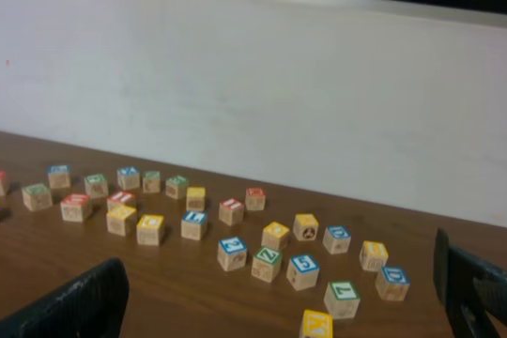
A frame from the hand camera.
lateral gap to the yellow block at pixel (316, 319) = Right 0.05m
gripper advance to level with the yellow block at pixel (316, 319) = 0.15m
Aim at the yellow block at pixel (316, 319) image vertical direction = Down
